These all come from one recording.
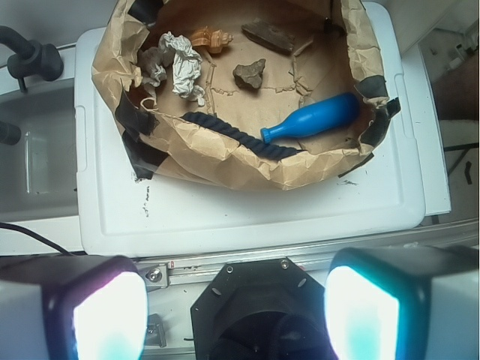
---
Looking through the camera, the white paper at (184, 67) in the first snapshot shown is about 26.3 centimeters away.
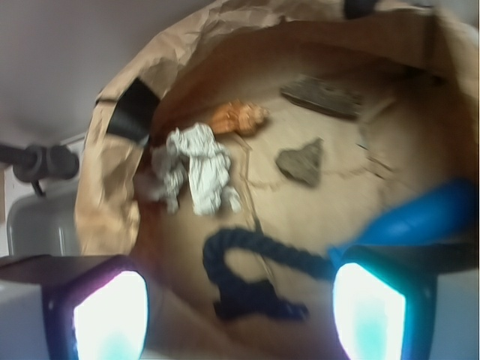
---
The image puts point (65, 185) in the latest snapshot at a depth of 27.8 centimeters.
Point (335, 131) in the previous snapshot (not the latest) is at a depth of 27.3 centimeters.
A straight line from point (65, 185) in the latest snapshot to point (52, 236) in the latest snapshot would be 7.2 centimeters long.
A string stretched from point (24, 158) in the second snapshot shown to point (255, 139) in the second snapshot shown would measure 24.0 centimeters.
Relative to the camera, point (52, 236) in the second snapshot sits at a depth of 29.4 centimeters.
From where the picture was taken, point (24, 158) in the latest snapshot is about 24.5 centimeters away.
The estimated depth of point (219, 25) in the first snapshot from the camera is 29.4 centimeters.
